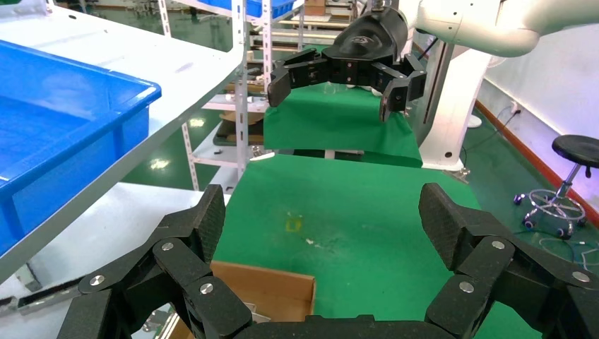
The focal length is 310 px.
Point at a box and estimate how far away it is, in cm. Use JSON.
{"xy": [280, 291], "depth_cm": 51.5}
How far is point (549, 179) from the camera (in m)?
2.431
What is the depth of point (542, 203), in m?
2.071
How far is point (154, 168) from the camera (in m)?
2.224
